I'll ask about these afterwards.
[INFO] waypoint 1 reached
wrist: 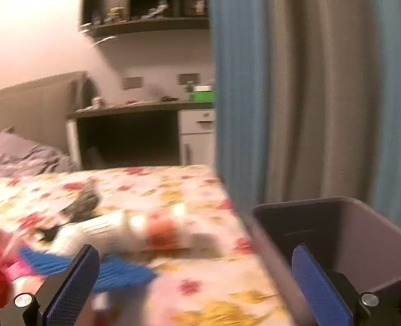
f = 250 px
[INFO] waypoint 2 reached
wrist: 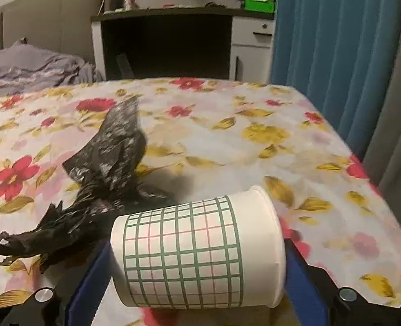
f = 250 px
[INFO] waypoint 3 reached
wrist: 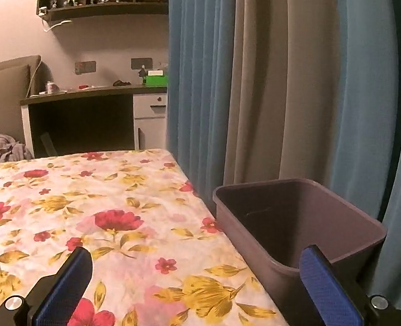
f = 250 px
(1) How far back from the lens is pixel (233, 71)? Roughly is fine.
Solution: Approximately 25 in.
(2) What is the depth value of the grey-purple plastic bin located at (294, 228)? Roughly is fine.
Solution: Roughly 20 in.
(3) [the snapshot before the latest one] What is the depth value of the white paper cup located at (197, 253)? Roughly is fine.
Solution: Its depth is about 4 in.
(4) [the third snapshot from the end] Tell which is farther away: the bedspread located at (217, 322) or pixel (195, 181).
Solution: Pixel (195, 181) lies farther out.
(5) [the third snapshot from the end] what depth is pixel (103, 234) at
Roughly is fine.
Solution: Roughly 12 in from the viewpoint.
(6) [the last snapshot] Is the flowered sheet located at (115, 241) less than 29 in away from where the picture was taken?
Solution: yes
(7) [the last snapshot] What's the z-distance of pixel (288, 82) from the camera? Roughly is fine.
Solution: Maybe 19 in.
